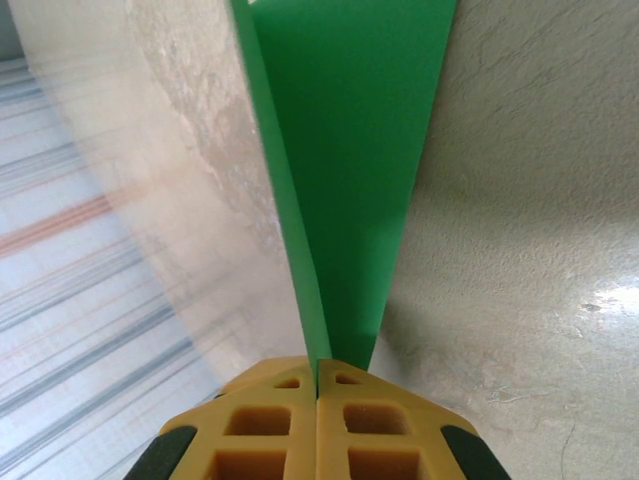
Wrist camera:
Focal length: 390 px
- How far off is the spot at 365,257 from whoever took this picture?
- 12.6cm, roughly.
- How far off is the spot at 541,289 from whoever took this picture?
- 10.2cm, roughly.
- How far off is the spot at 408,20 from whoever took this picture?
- 9.0cm, roughly.
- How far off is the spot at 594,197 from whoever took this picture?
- 8.2cm, roughly.
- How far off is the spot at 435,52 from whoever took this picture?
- 9.0cm, roughly.
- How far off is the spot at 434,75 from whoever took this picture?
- 9.3cm, roughly.
